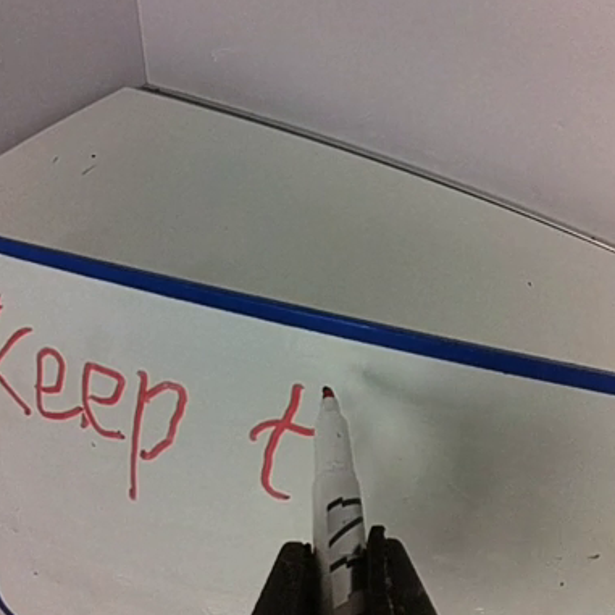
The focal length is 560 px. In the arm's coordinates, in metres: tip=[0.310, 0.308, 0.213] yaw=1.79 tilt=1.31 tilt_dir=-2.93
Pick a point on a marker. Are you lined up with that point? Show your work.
Marker: pixel (341, 533)
Going straight down, the gripper lands at: (351, 564)
Error right in the image ≈ -0.002 m
Error up in the image ≈ 0.004 m
Image right, in the arm's axes = (cos(yaw), sin(yaw)) = (cos(1.79), sin(1.79)) = (-0.217, 0.976)
Image up, in the arm's axes = (-sin(yaw), cos(yaw)) = (-0.976, -0.217)
Move = error right · image right + error up · image up = -0.002 · (-0.217, 0.976) + 0.004 · (-0.976, -0.217) = (-0.003, -0.003) m
New position = tip + move = (0.310, 0.308) + (-0.003, -0.003) = (0.307, 0.305) m
Length of the move = √((-0.003)² + (-0.003)²) = 0.004 m
Lined up (within 0.02 m)? 0.004 < 0.02, so yes
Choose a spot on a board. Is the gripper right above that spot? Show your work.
Board: pixel (141, 493)
Going straight down, the gripper lands at: (351, 564)
Error right in the image ≈ -0.073 m
Error up in the image ≈ 0.053 m
Image right, in the arm's axes = (cos(yaw), sin(yaw)) = (cos(1.79), sin(1.79)) = (-0.217, 0.976)
Image up, in the arm's axes = (-sin(yaw), cos(yaw)) = (-0.976, -0.217)
Move = error right · image right + error up · image up = -0.073 · (-0.217, 0.976) + 0.053 · (-0.976, -0.217) = (-0.036, -0.083) m
New position = tip + move = (0.310, 0.308) + (-0.036, -0.083) = (0.274, 0.225) m
Length of the move = √((-0.036)² + (-0.083)²) = 0.090 m
Lined up (within 0.02 m)? 0.090 ≥ 0.02, so no
